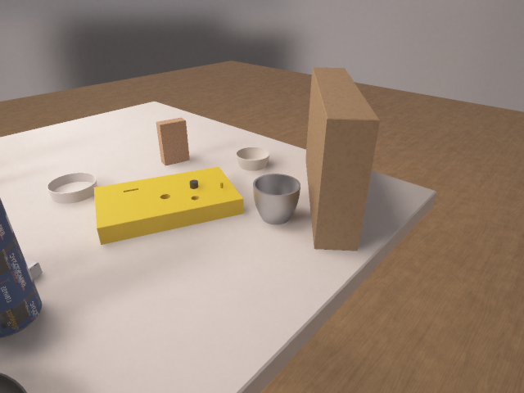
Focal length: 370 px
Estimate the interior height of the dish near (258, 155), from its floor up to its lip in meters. 0.019
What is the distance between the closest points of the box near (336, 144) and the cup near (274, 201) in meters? 0.017
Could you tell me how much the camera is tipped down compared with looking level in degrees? 30
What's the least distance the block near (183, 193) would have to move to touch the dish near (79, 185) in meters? 0.019
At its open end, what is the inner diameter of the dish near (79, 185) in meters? 0.063
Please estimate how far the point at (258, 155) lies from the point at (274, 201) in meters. 0.220
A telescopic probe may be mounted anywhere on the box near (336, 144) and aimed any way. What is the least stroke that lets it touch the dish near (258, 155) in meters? 0.063
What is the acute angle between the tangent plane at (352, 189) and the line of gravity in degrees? 0
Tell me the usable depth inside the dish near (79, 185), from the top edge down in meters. 0.015
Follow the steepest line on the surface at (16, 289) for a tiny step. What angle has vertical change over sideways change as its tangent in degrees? 90
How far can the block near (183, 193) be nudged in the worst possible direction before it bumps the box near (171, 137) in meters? 0.085
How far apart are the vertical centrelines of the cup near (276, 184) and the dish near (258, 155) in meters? 0.168
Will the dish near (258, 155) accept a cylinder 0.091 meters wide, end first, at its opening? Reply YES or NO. NO.
